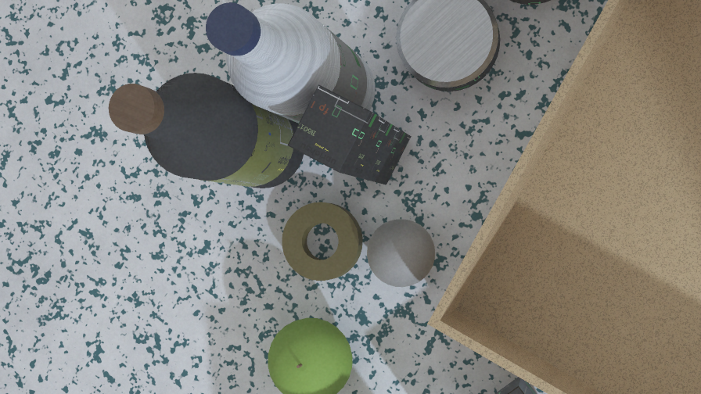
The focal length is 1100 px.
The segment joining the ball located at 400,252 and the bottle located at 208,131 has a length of 0.213 m.
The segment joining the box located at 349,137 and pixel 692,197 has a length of 0.320 m.
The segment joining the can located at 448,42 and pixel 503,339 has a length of 0.249 m.
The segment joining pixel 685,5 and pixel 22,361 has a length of 0.662 m.
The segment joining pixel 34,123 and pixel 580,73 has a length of 0.500 m.
